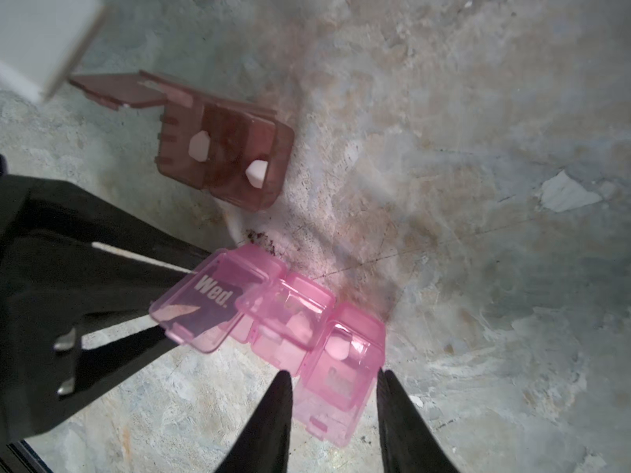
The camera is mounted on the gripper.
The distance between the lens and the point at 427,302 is 125 mm.
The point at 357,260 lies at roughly 131 mm from the camera.
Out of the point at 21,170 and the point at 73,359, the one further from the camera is the point at 21,170.
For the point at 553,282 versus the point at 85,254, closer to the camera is the point at 85,254.
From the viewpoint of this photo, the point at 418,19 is 106 mm away.
